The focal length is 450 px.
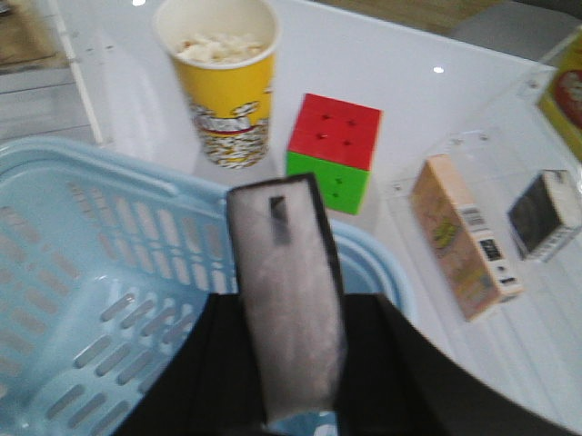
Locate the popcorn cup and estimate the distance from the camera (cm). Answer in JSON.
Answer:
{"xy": [218, 82], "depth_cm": 40.5}

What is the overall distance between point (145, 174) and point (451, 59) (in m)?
0.540

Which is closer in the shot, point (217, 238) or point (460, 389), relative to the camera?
point (460, 389)

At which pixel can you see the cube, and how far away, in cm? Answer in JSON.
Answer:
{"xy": [331, 151], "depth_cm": 45.3}

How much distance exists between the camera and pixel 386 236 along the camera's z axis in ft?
1.681

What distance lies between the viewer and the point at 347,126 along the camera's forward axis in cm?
47.2

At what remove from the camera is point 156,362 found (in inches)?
16.54

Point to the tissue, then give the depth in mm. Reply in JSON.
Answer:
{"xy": [286, 300], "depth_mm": 96}

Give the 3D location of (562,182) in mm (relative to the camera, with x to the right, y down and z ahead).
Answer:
(230, -21, 379)

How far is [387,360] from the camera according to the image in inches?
3.59

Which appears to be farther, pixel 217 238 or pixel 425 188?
pixel 425 188

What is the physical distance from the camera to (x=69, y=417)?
39.3cm

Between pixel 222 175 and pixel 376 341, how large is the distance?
0.460 m

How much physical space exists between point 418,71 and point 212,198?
0.467 metres

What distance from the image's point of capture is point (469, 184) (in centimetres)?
45.8

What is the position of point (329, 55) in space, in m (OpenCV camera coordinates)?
(0.062, -0.226, 0.668)

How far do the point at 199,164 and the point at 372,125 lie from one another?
0.214 m

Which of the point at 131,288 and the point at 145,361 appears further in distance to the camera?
the point at 131,288

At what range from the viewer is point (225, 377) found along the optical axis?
8.5 cm

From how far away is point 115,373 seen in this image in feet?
1.358
